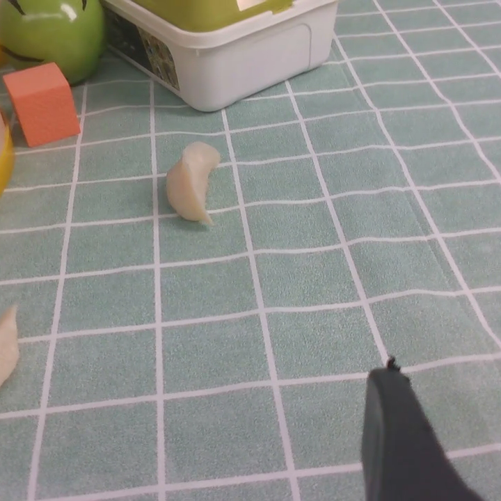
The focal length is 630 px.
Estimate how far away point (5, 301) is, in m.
0.311
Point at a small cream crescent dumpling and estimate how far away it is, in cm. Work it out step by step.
Pixel: (201, 158)
Edge pixels: (166, 178), (207, 183)
Span in pixels = √((207 − 166)² + (183 − 178)²) = 41 px
Actual span ≈ 2.3 cm
Depth = focal length × actual span / span in pixels = 630 × 2.3 / 41 = 35.3 cm
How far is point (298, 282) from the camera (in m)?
0.303
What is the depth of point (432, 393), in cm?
25.3
